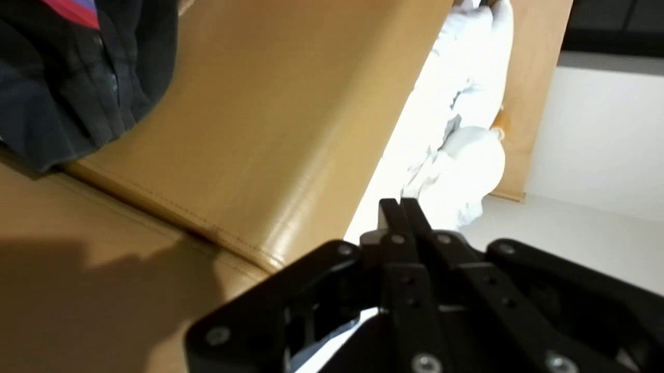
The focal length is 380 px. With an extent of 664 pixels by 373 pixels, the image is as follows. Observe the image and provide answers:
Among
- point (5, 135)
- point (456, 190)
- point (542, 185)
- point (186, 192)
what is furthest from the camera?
point (542, 185)

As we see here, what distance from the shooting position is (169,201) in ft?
1.13

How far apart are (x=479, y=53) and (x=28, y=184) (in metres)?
1.40

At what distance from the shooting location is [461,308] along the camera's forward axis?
0.329 ft

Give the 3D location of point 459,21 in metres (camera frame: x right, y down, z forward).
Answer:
(0.398, -0.526, 1.203)

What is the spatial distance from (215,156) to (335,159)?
115mm

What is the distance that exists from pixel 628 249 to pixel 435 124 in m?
1.53

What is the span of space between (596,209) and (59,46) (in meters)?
2.71

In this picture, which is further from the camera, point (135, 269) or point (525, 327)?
point (135, 269)

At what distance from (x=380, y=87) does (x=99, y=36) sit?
27.9 cm

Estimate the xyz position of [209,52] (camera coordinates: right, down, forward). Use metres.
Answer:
(-0.122, -0.133, 0.374)

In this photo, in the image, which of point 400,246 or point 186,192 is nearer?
point 400,246

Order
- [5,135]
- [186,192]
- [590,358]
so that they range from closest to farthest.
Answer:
[590,358], [5,135], [186,192]

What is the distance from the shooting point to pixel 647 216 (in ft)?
7.21

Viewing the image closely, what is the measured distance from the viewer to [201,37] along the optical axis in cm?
37.7

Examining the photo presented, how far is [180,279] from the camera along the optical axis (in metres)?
0.32

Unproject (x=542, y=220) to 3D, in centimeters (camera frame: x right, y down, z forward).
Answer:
(123.4, 19.5, 225.5)

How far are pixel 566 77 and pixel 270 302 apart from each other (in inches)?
92.98

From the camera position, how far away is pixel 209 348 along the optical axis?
0.08m

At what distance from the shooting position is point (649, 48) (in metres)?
2.01

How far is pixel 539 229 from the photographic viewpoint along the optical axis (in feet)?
7.19

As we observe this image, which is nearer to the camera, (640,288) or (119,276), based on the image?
(640,288)

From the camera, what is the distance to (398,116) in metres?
0.51
